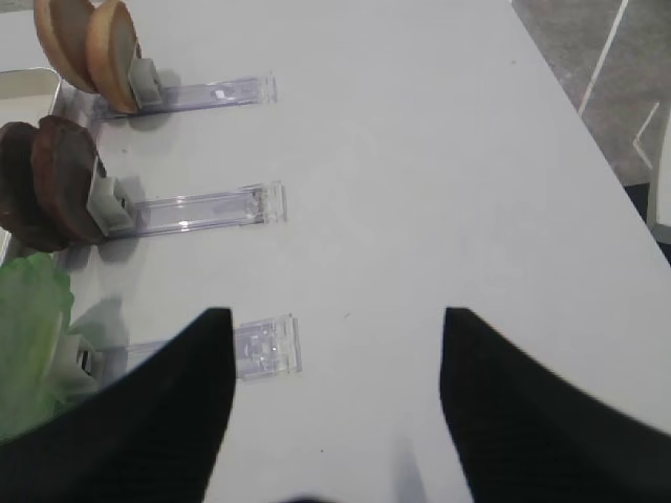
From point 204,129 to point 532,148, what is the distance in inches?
11.51

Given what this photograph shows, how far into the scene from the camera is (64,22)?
16.50 inches

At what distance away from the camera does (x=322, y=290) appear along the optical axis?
36.7 cm

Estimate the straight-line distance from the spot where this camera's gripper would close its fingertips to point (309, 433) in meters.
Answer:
0.209

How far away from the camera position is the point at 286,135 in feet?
1.527

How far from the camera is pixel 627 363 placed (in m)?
0.326

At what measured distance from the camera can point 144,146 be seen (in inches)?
18.31

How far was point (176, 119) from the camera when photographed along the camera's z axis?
48.4 centimetres

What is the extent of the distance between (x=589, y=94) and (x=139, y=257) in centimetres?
169.6

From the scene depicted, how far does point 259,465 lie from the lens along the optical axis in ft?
0.983

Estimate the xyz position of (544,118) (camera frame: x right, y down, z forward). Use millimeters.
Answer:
(184, -104, 460)

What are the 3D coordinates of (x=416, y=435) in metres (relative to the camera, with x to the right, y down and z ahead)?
(0.046, 0.119, 0.306)

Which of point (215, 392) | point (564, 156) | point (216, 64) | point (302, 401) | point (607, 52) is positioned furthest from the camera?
point (607, 52)

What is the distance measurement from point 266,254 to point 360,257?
0.071m

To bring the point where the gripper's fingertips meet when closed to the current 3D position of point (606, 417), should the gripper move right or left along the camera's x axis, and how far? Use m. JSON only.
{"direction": "right", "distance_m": 0.038}

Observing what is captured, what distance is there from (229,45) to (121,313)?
0.322 meters

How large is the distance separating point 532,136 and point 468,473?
396 millimetres

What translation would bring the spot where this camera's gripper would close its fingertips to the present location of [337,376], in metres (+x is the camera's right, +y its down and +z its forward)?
(0.000, 0.066, 0.206)

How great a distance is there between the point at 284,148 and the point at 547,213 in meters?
0.226

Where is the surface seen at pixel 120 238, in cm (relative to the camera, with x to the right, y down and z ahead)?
(-17.1, 0.3, 40.4)

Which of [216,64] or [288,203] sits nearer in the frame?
[288,203]

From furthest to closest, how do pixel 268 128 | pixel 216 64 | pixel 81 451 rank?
pixel 216 64
pixel 268 128
pixel 81 451

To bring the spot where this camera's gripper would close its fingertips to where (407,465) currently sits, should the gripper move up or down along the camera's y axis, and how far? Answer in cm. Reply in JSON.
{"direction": "down", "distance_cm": 10.8}

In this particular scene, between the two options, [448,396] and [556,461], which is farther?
[448,396]

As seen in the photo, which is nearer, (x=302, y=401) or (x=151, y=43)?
(x=302, y=401)

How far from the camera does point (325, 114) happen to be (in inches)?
18.88

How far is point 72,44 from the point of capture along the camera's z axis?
42.7 cm
